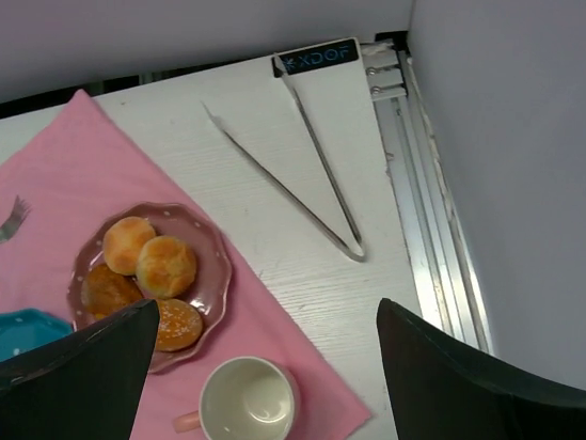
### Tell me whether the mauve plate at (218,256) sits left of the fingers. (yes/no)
Yes

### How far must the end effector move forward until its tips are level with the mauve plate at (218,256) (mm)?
224 millimeters from the fingertips.

